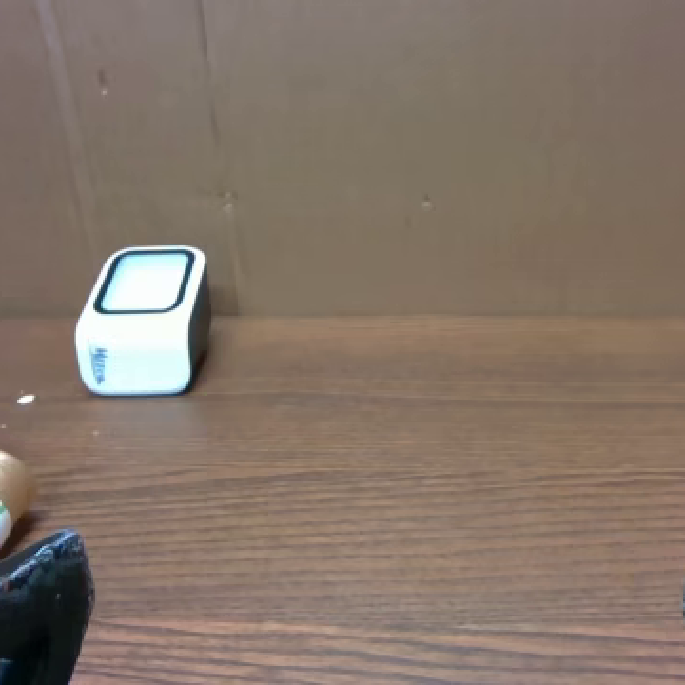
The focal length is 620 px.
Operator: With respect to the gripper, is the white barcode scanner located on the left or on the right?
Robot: Left.
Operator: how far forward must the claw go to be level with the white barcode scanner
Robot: 0.382 m.
